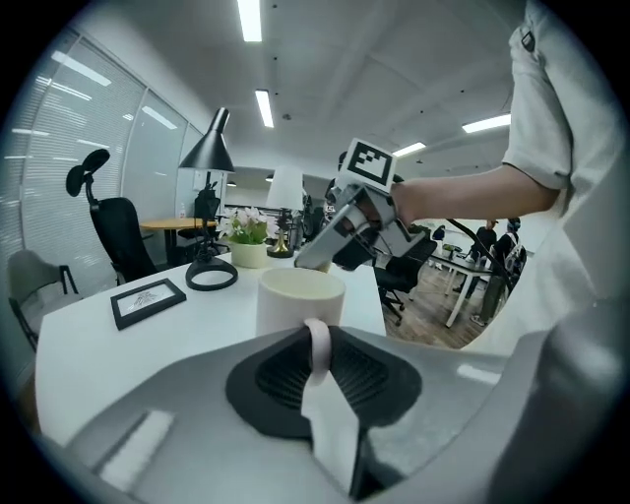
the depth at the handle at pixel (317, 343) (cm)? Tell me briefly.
Looks like 9.6 centimetres.

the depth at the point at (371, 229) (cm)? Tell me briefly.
Looks like 20.1 centimetres.

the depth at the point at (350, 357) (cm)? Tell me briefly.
Looks like 7.8 centimetres.

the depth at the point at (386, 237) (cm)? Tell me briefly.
Looks like 18.5 centimetres.

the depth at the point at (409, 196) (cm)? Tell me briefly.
Looks like 17.6 centimetres.

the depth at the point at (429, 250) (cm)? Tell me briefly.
Looks like 139.2 centimetres.

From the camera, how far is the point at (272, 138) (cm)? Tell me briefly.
316.6 centimetres or so.

